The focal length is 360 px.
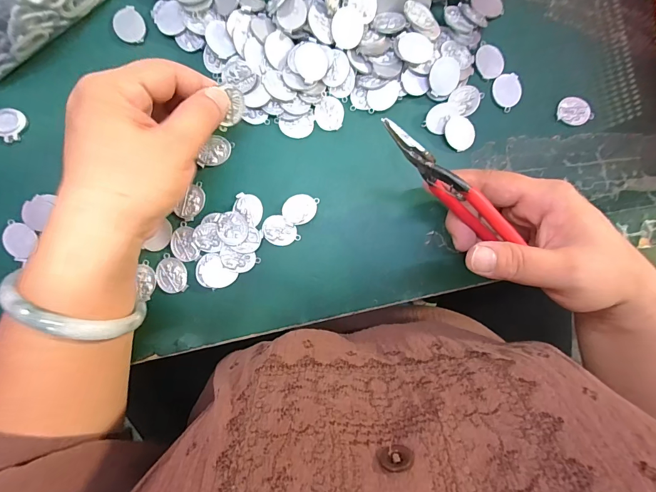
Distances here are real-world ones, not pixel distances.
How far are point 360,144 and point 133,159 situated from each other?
15.4 cm

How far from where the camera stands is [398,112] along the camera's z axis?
0.268 meters

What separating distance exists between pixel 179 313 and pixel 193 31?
0.201 metres

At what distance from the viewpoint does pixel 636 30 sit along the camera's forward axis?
10.84 inches

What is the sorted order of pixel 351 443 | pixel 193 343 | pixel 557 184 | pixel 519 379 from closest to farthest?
pixel 351 443
pixel 519 379
pixel 557 184
pixel 193 343

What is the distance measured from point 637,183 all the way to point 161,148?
1.092 ft

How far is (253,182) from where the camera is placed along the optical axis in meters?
0.264

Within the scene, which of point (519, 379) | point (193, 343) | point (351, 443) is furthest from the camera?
point (193, 343)

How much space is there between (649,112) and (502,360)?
0.792 ft

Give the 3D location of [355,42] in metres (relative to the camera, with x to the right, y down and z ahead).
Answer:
(0.019, -0.143, 0.251)

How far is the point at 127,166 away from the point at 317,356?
13.7cm

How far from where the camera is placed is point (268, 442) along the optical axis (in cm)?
14.8

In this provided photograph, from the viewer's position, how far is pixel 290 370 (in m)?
0.188

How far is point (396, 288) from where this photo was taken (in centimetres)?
26.8

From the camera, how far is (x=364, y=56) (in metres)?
0.255

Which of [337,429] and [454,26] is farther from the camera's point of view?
[454,26]

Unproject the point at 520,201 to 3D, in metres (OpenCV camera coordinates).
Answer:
(0.114, -0.026, 0.212)

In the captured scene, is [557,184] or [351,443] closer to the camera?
[351,443]

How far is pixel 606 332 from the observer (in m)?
0.230

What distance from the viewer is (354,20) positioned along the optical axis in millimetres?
248

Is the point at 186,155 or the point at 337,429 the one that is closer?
the point at 337,429

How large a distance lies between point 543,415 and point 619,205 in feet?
0.683

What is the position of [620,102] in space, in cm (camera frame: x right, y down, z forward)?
(22.5, -11.0, 27.5)
